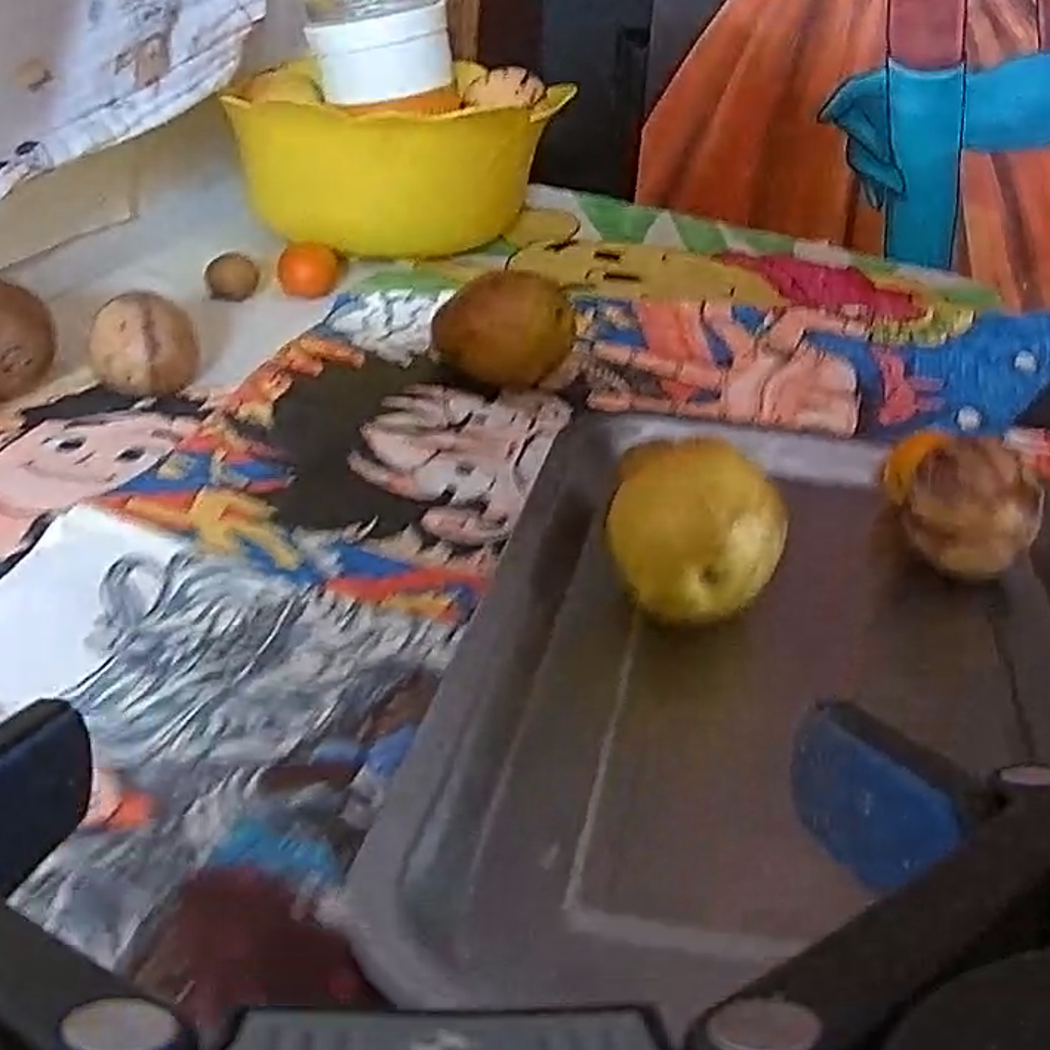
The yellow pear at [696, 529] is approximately 0.054 meters in width.
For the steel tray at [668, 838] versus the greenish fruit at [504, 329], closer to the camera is the steel tray.
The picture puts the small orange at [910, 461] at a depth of 0.383 meters.
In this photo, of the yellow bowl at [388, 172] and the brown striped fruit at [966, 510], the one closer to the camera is the brown striped fruit.
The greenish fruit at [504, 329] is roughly 0.065 meters across.
